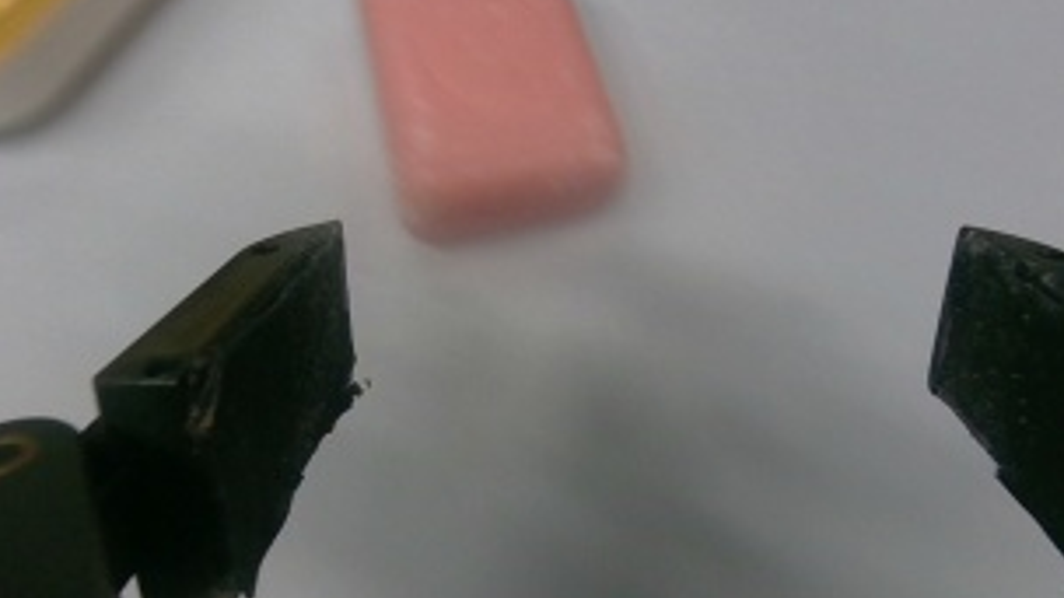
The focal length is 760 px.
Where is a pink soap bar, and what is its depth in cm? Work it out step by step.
Pixel: (495, 82)
Endpoints: (380, 104), (596, 60)
Size in pixels = √((596 - 380)² + (104 - 60)²) = 220 px
Physical size ≈ 5.1 cm
Depth = focal length · physical size / size in pixels = 760 · 5.1 / 220 = 17.6 cm
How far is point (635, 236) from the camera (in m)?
0.191
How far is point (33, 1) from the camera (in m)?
0.168
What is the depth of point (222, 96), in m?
0.199
